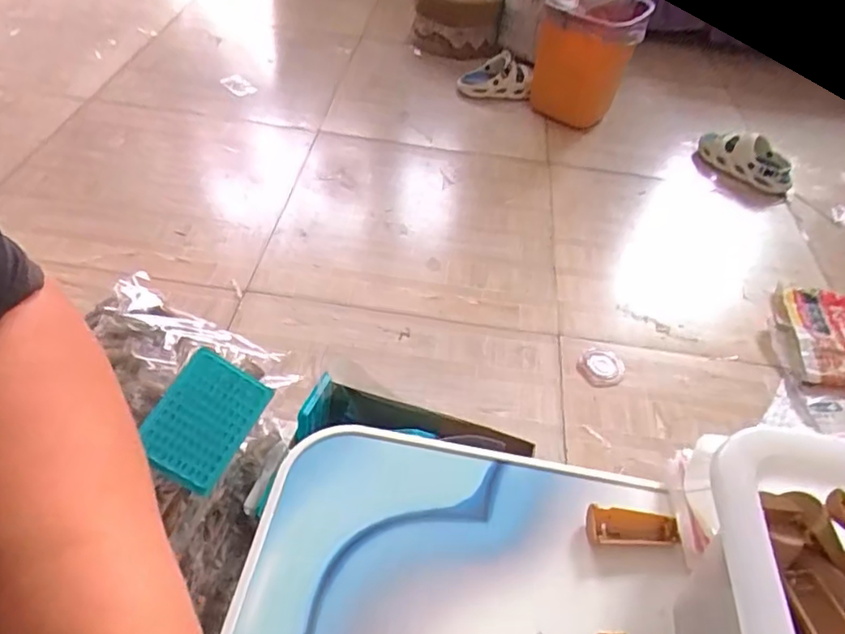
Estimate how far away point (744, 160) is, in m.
1.593
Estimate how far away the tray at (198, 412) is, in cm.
64.5
